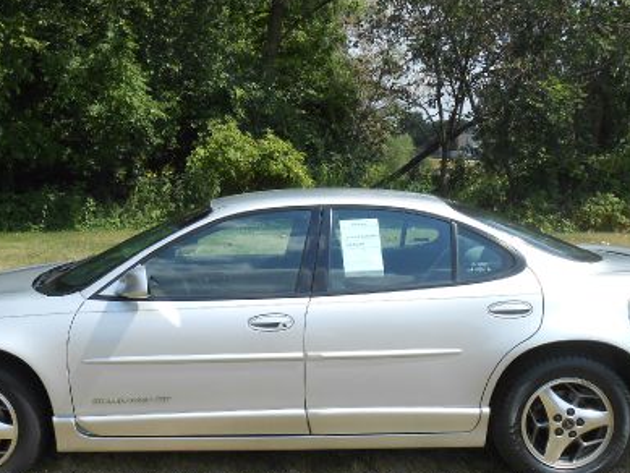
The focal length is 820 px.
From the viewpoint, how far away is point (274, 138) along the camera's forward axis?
16091mm

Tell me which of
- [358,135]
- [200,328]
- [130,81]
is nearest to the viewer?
[200,328]

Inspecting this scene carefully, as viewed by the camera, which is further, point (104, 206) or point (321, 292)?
point (104, 206)

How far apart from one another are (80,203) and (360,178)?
5.99m

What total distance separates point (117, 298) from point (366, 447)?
145 centimetres

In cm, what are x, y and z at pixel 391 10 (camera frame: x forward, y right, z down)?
(1740, 160, -477)

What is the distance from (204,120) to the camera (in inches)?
668

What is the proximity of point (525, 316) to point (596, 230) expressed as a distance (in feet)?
40.4

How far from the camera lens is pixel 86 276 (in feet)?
13.9

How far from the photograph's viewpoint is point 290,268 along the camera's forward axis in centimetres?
413

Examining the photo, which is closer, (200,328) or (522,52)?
(200,328)

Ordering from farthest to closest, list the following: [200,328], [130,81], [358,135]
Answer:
[358,135]
[130,81]
[200,328]

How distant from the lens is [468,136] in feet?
57.0

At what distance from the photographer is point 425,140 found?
18.9 metres

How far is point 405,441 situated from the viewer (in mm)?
4074

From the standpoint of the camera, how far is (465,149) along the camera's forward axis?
1749 centimetres

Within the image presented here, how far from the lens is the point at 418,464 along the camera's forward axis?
436 cm

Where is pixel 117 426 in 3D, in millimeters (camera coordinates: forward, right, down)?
(3943, -970, 934)

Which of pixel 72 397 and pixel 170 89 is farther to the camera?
pixel 170 89

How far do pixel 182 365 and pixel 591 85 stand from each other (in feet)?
49.1

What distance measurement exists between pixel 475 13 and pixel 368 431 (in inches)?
534

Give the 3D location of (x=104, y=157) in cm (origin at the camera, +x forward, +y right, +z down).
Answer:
(1635, -427, -159)

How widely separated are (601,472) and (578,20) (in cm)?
1356
